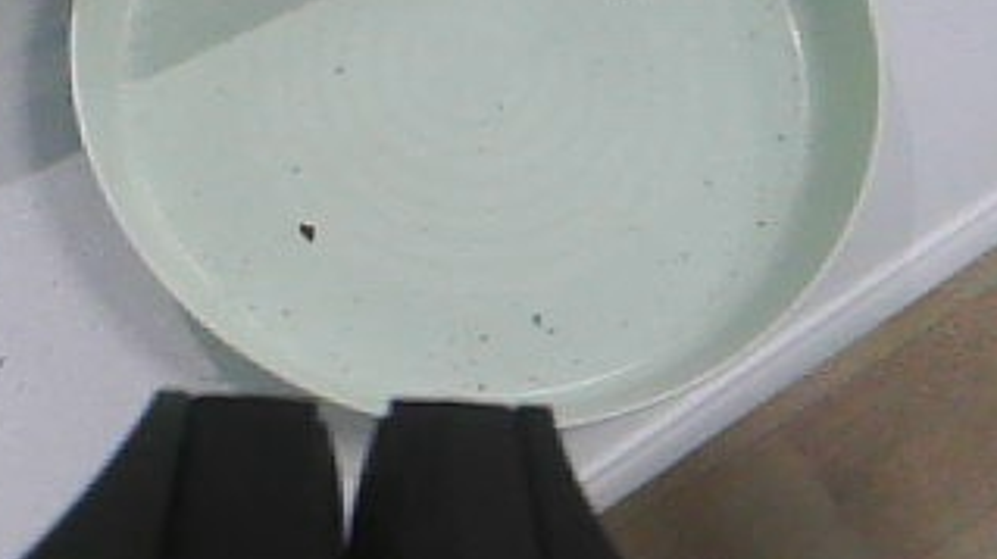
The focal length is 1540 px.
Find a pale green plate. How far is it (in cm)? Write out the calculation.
Position in the image: (482, 67)
Edges: (72, 43), (877, 82)
Apparent size = sqrt((877 - 72)^2 + (82 - 43)^2) = 806 px
True size ≈ 18.7 cm
Depth = focal length * true size / apparent size = 1540 * 18.7 / 806 = 35.7 cm
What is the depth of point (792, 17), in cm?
38.0
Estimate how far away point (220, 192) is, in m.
0.354
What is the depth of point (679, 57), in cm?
37.6
